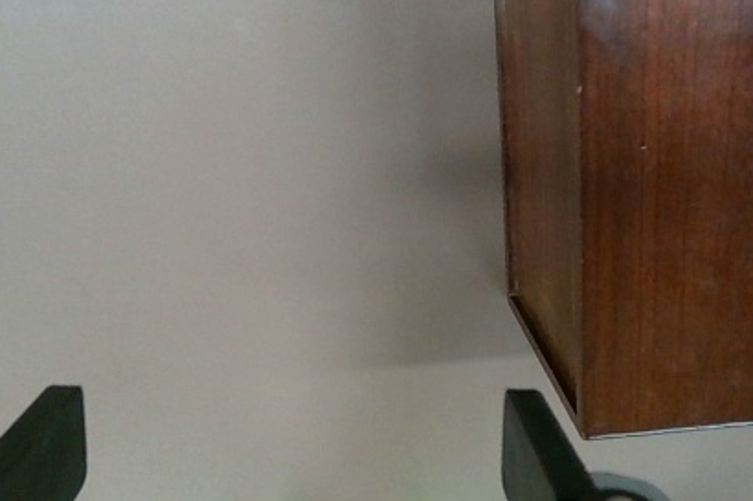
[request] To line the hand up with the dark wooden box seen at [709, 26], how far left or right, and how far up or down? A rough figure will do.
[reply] 9 in to the right / 5 in up
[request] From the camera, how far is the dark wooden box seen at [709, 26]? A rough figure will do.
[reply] 16 in
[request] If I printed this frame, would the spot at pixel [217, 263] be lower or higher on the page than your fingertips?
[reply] higher
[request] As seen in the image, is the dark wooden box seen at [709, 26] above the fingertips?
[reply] yes
